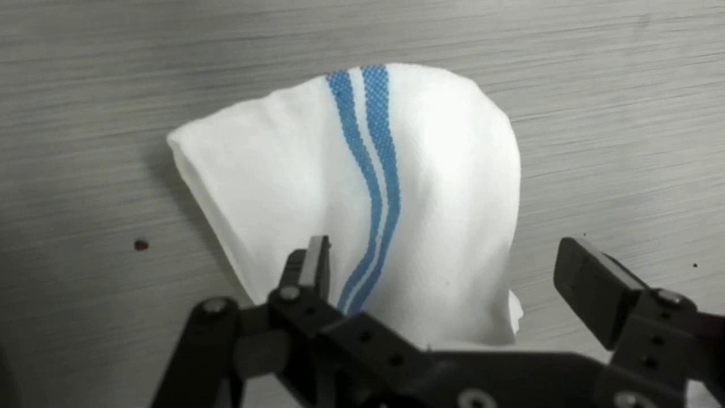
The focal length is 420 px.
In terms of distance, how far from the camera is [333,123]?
170 millimetres

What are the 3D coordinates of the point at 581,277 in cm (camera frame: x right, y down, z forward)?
(7.6, 2.5, 14.4)

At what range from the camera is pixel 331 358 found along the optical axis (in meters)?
0.09

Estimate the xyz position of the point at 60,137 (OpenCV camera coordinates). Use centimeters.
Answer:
(-12.6, -2.8, 17.3)

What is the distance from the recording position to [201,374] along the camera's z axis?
0.09 m

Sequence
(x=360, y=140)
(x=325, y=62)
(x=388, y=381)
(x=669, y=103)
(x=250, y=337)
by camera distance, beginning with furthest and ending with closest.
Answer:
(x=669, y=103), (x=325, y=62), (x=360, y=140), (x=250, y=337), (x=388, y=381)

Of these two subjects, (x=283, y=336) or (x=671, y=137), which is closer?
(x=283, y=336)

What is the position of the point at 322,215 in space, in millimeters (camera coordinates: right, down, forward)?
(-18, 4, 179)

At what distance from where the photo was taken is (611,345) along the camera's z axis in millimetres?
129

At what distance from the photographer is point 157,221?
191 mm

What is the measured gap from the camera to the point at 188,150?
0.17 metres

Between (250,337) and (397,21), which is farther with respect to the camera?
(397,21)

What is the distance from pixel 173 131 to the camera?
0.18m

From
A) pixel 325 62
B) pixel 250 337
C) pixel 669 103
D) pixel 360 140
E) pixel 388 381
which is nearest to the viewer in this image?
pixel 388 381

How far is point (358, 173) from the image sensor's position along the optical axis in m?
0.17

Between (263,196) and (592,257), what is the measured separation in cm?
12.6

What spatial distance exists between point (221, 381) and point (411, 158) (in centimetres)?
10.8

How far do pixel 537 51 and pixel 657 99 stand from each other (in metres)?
0.08

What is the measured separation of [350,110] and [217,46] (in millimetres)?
66

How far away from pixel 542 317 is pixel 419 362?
0.710 feet

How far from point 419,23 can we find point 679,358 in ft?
0.54

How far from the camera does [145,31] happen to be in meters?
0.17

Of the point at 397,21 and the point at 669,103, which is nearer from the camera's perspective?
the point at 397,21
